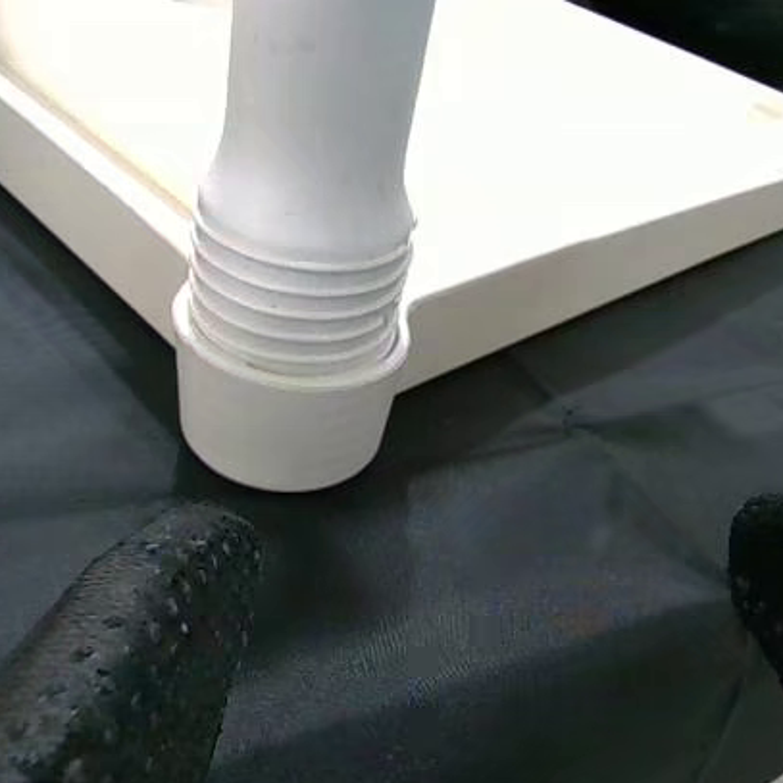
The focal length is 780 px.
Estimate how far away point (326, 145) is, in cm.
14.4
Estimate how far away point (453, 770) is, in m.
0.16
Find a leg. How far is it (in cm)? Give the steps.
Location: (306, 289)
Endpoints: (192, 233), (411, 250)
Apparent span = √((411 - 192)² + (250 - 233)²) = 220 px
Physical span ≈ 4.6 cm
Distance = focal length × physical span / apparent span = 780 × 4.6 / 220 = 16.3 cm
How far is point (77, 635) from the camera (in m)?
0.07
